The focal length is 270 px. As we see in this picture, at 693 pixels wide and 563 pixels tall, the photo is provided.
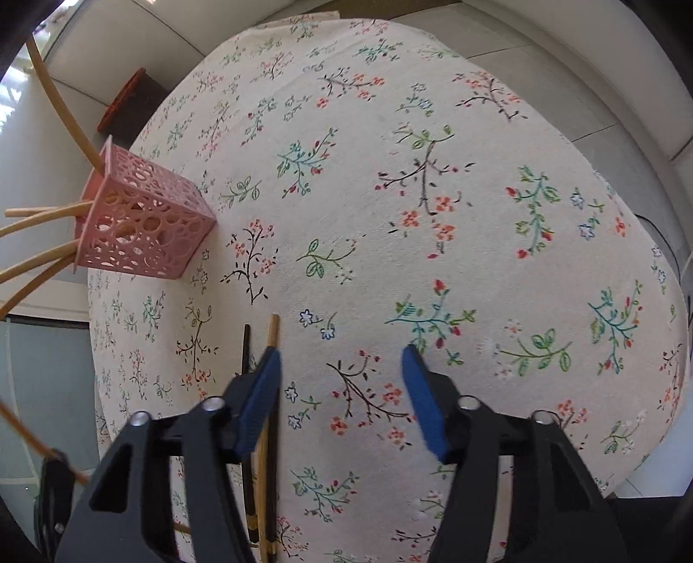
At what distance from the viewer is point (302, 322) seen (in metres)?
0.151

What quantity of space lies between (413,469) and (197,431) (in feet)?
0.374

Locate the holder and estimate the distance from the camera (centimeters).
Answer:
(143, 221), 14.0 centimeters

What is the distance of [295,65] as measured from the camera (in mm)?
189

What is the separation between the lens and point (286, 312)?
15.6cm

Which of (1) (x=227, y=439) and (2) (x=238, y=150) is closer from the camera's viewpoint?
(1) (x=227, y=439)

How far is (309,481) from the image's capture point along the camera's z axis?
13.7 centimetres

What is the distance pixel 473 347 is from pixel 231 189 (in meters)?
0.199

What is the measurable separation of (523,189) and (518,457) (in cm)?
12.7

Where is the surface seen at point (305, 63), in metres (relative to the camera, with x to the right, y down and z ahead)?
(-0.035, -0.210, 0.185)

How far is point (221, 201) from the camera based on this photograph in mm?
192

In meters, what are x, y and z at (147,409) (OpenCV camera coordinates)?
(-0.210, 0.132, 0.208)

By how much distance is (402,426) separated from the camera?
4.87 inches

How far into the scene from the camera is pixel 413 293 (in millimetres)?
131

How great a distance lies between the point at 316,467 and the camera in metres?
0.137

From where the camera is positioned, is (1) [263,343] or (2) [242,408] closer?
(2) [242,408]

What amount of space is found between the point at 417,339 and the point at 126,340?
31.2 centimetres

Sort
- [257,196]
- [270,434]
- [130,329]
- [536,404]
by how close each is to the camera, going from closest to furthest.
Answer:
[536,404] < [270,434] < [257,196] < [130,329]

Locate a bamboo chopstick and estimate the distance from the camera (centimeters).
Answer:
(273, 331), 15.7 centimeters
